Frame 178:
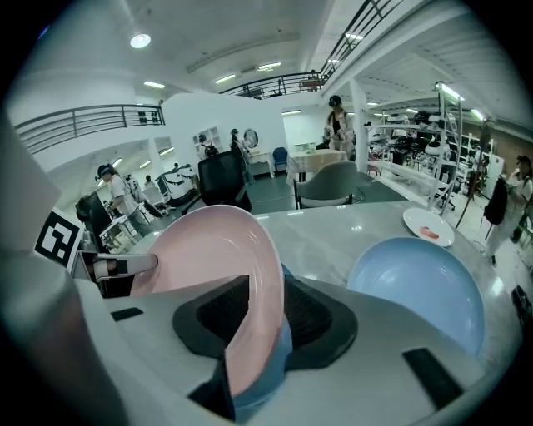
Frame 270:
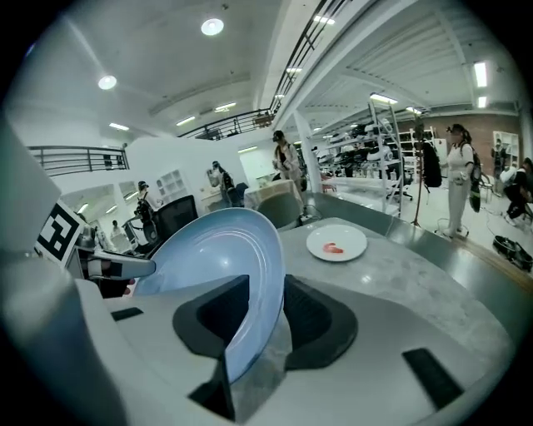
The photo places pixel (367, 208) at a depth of 187 cm.
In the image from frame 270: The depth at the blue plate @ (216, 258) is 16 cm.
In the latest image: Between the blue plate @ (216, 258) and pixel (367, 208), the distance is 251 cm.
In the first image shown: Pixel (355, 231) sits 25 cm from the camera.
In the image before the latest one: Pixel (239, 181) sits 111 cm from the camera.
